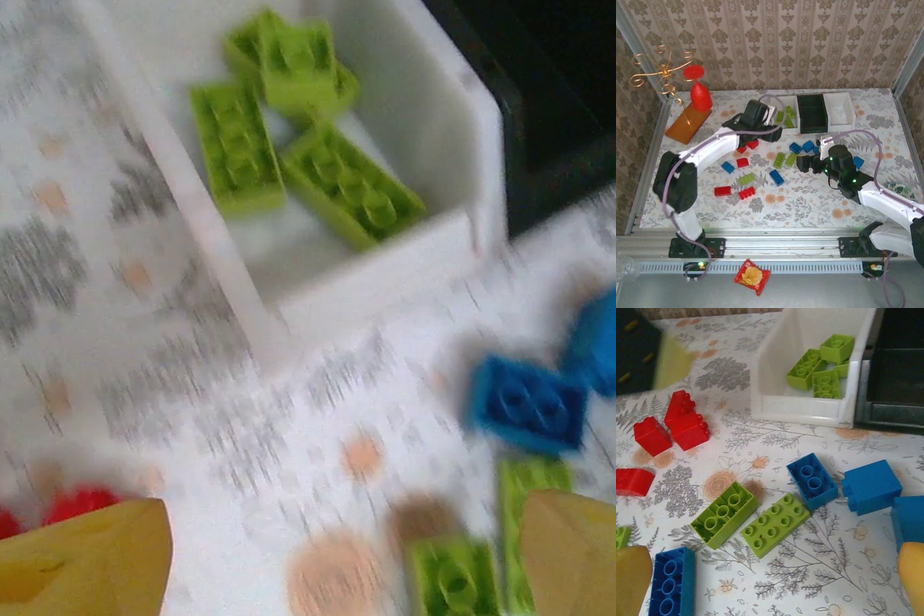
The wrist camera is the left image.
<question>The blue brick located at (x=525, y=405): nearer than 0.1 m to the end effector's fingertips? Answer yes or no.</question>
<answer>no</answer>
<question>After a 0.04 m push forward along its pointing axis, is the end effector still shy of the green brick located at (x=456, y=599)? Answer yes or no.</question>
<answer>yes</answer>
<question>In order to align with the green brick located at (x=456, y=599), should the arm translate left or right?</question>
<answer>right</answer>
